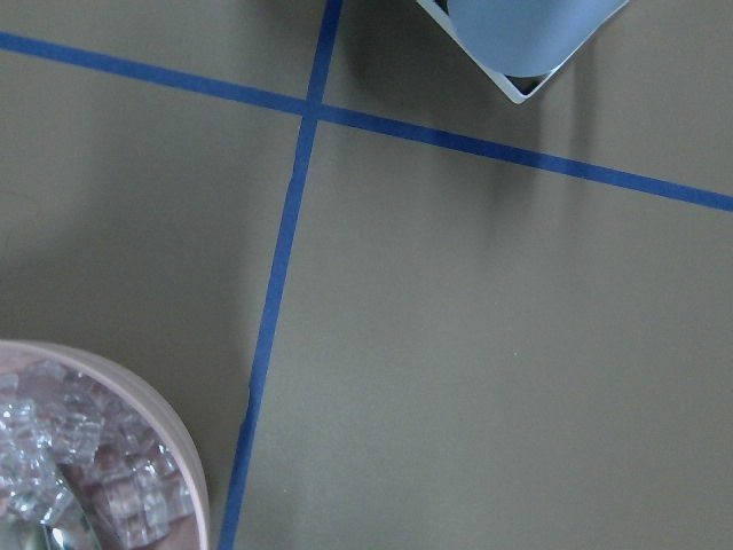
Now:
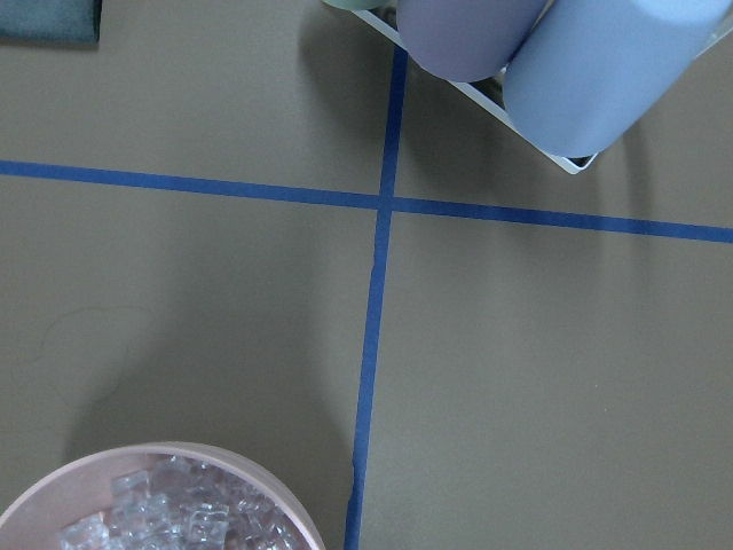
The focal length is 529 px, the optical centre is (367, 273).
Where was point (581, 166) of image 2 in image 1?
[526, 94]
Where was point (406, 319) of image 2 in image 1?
[321, 240]
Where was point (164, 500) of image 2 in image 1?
[31, 406]
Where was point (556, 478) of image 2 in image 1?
[458, 418]
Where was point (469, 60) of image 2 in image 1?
out of view
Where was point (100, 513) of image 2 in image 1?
out of view
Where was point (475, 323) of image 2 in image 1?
[395, 252]
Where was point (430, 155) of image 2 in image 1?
[366, 62]
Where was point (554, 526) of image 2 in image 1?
[451, 465]
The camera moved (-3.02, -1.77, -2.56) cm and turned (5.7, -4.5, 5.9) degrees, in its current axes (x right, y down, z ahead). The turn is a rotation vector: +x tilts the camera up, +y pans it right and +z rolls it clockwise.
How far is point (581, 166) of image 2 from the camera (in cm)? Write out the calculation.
In image 1: (526, 94)
Lens distortion: small
Corrected for the turn = (526, 94) rotated by (-5.7, 4.5, -5.9) degrees = (550, 130)
Parallax in y = 130 - 166 = -36 px
Pixels from centre = 130 - 273 = -143 px
Depth = (focal length · move down - pixels from centre · move ahead) / parallax = (529 · (-1.77) - (-143) · (-2.56)) / (-36) = (-936.33 - 366.08) / (-36) = -1302.41 / (-36) = 36.2 cm
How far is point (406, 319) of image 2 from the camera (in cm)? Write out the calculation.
In image 1: (321, 240)
Lens distortion: small
Corrected for the turn = (321, 240) rotated by (-5.7, 4.5, -5.9) degrees = (362, 295)
Parallax in x = 362 - 406 = -44 px
Pixels from centre = 362 - 367 = -5 px
Depth = (focal length · move right - pixels from centre · move ahead) / parallax = (529 · (-3.02) - (-5) · (-2.56)) / (-44) = (-1597.58 - 12.8) / (-44) = -1610.38 / (-44) = 36.6 cm
